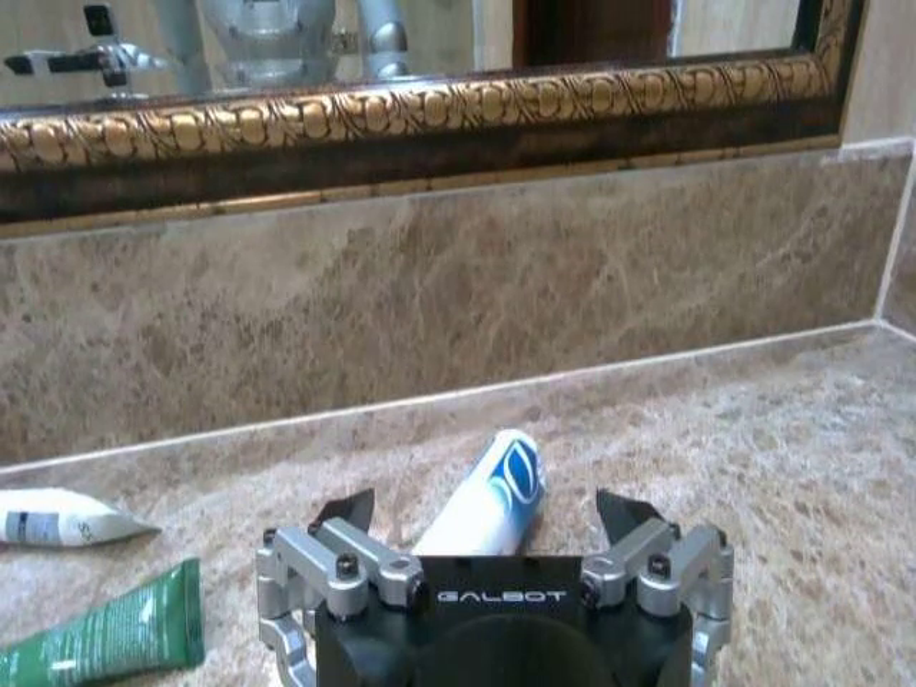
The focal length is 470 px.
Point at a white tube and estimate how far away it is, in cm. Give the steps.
Location: (487, 495)
Opposite edges: (460, 485), (527, 534)
Size in the image = √((527 - 460)² + (534 - 485)²) = 83 px
Actual size ≈ 4.0 cm
Distance = focal length · actual size / size in the image = 470 · 4.0 / 83 = 22.7 cm
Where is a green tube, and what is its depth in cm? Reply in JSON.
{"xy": [108, 630], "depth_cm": 20.5}
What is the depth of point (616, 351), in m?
0.40
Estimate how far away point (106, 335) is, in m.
0.33
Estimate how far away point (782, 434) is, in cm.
31.8
